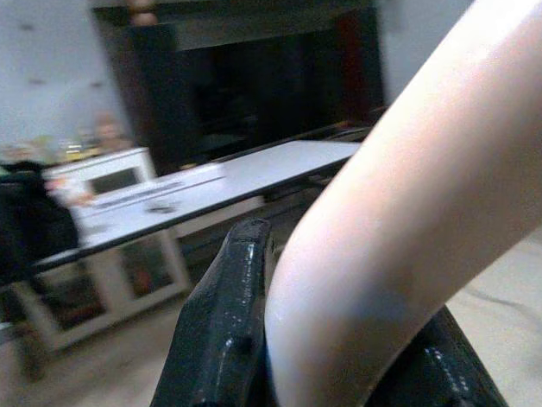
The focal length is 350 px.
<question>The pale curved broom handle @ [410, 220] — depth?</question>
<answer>approx. 66 mm</answer>
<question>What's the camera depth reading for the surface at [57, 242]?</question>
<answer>approx. 907 mm</answer>
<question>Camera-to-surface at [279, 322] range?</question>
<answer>approx. 61 mm</answer>
